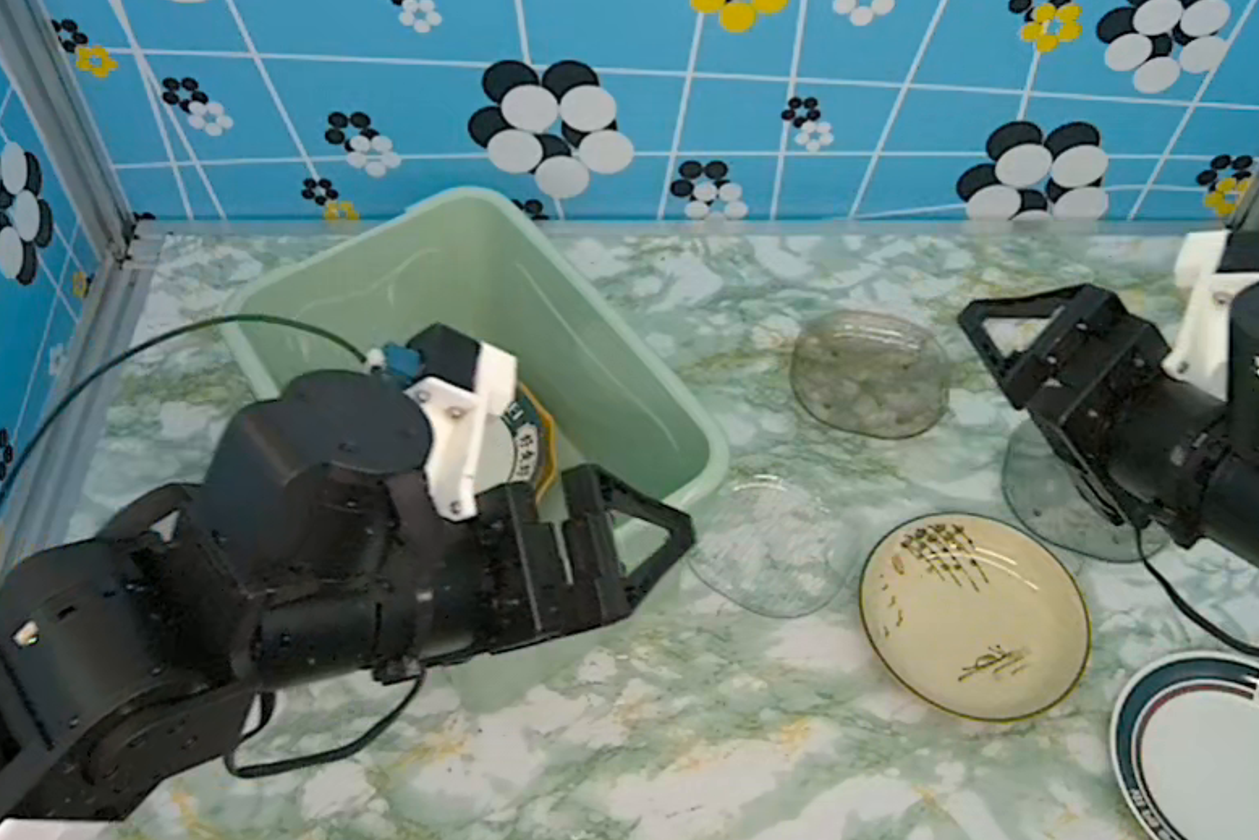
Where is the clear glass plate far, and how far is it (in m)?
(876, 373), 1.114 m
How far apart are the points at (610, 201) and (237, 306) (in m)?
0.452
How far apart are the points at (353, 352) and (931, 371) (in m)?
0.717
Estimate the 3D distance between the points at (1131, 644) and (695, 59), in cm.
63.2
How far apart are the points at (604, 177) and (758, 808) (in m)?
0.636
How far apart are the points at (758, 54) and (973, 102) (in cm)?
22.3
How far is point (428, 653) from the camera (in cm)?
48.5
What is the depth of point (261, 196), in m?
1.252
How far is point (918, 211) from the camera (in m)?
1.252
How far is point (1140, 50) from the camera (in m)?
1.104
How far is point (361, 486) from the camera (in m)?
0.400
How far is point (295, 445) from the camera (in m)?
0.395
